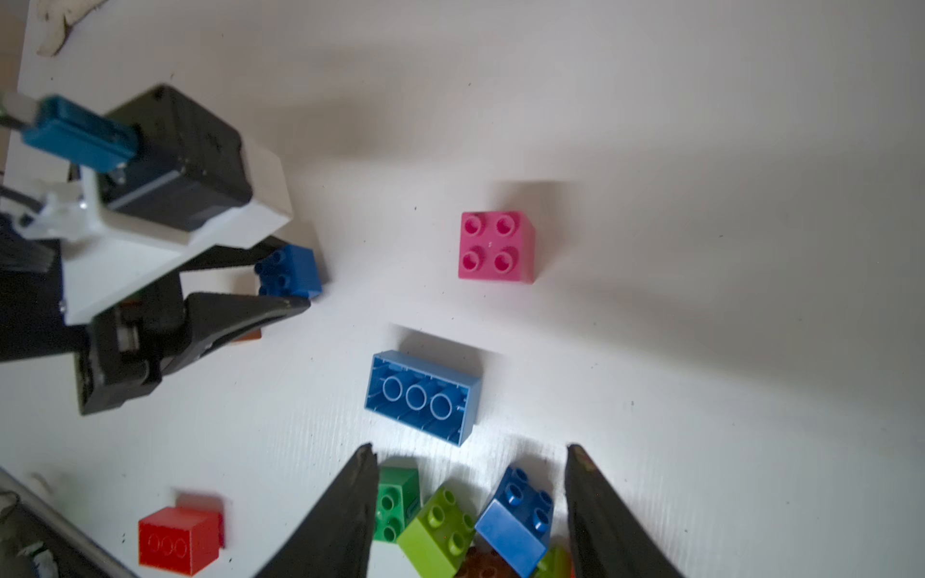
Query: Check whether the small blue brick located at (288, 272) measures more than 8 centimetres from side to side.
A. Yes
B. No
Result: B
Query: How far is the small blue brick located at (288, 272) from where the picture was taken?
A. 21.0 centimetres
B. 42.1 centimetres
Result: A
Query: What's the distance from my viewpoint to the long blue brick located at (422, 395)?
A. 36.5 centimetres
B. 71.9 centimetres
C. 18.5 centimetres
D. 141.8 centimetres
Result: C
